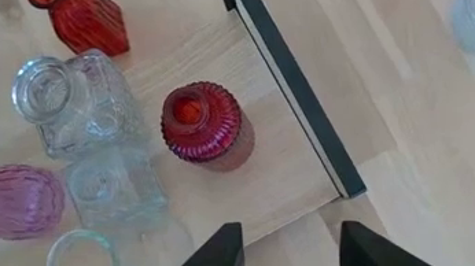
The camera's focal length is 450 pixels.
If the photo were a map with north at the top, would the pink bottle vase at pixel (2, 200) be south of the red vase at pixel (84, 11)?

Yes

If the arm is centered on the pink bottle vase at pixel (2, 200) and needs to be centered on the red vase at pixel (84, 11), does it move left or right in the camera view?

Right

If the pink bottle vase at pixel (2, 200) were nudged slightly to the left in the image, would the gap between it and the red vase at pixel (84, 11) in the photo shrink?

No

